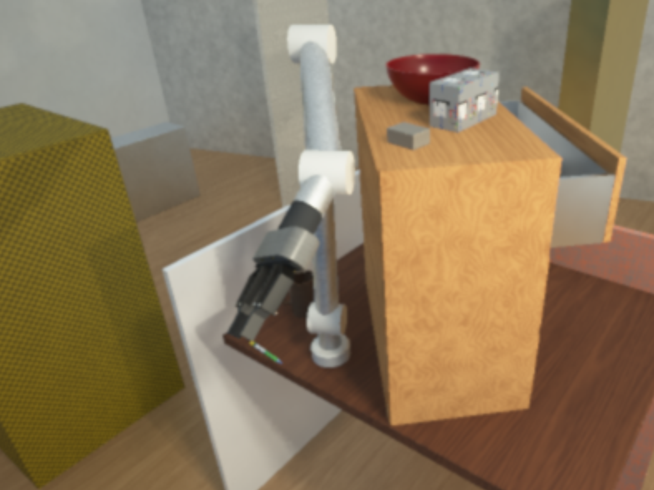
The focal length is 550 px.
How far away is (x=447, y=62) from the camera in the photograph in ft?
3.741

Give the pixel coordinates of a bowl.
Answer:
(425,63)

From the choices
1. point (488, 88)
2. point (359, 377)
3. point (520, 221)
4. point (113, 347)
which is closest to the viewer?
point (520, 221)

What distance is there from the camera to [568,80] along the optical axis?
2.237 meters

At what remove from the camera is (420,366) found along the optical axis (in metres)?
0.974

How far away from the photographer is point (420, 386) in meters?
0.998

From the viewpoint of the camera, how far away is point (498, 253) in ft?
2.829

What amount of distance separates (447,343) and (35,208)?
4.430 ft

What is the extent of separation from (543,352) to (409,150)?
61.0 cm

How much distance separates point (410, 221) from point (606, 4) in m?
1.772

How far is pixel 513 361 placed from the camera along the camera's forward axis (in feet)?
3.205

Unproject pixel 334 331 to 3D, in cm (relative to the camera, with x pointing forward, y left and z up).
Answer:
(116.3, -2.1, -18.2)

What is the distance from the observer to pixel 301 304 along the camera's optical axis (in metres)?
1.355

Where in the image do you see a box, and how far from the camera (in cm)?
(463, 100), 89.8 cm

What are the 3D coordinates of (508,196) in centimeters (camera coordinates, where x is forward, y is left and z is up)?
(81.3, -28.0, 7.4)

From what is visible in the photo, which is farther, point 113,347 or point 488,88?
point 113,347

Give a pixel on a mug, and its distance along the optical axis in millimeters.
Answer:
(301, 294), 1340 millimeters

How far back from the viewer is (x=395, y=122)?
990 mm

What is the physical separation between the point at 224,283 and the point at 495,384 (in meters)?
0.801

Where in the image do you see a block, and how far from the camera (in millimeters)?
(409, 135), 850 millimeters
